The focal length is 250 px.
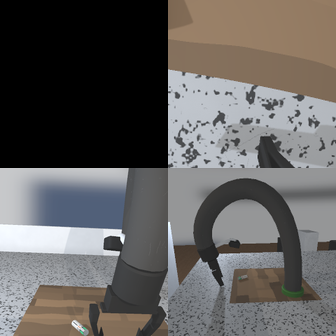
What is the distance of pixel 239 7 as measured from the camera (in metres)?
0.178

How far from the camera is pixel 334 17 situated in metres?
0.187

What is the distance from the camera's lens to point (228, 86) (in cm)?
18.3

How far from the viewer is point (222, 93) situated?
0.600ft

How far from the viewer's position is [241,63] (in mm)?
182

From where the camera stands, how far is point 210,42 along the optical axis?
0.178 m

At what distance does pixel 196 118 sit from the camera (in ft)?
0.599
